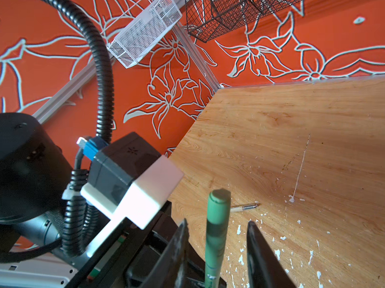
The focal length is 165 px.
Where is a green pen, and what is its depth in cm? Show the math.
Location: (215, 248)
Opposite edges: (206, 237), (226, 239)
Size in pixels = sqrt((226 - 206)^2 + (239 - 237)^2) = 20 px
Real size: about 1.1 cm
Distance = focal length * real size / size in pixels = 165 * 1.1 / 20 = 9.1 cm
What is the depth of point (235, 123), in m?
0.640
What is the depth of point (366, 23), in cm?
38.7
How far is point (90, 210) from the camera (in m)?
0.125
